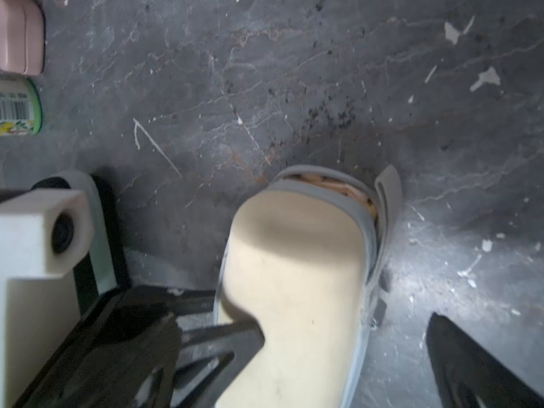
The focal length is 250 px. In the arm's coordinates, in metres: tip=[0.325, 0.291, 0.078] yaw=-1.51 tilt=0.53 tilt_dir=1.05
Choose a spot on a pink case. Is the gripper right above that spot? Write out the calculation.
Pink case: pixel (8, 21)
Going straight down, the gripper lands at: (330, 294)
Gap right in the picture: about -0.321 m
Gap up in the picture: about 0.159 m
Picture right, in the arm's axes = (cos(yaw), sin(yaw)) = (cos(-1.51), sin(-1.51)) = (0.061, -0.998)
Picture up, in the arm's axes = (-sin(yaw), cos(yaw)) = (0.998, 0.061)
Move = gap right * picture right + gap up * picture up = -0.321 * (0.061, -0.998) + 0.159 * (0.998, 0.061) = (0.139, 0.330) m
Goal = tip + move = (0.325, 0.291) + (0.139, 0.330) = (0.464, 0.621) m
Length of the move = sqrt(0.139^2 + 0.330^2) = 0.358 m
Lined up (within 0.02 m)? 0.358 >= 0.02, so no
